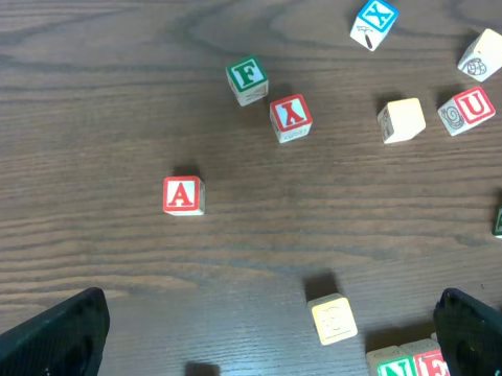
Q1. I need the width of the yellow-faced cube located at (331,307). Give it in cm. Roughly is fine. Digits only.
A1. 3

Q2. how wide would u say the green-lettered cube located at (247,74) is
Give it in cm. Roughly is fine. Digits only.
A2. 3

